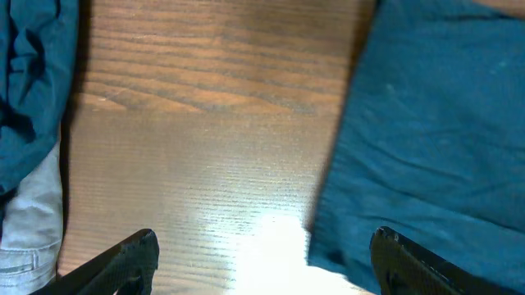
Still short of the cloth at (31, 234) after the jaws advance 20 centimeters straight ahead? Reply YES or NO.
NO.
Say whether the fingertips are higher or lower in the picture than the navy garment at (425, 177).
Lower.
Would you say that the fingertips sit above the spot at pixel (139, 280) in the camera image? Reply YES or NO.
YES.
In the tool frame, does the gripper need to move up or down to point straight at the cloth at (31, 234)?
down
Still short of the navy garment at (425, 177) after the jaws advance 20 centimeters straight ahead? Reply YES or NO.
NO.
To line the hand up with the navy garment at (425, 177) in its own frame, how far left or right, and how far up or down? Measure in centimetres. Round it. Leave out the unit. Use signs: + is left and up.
[-16, -7]
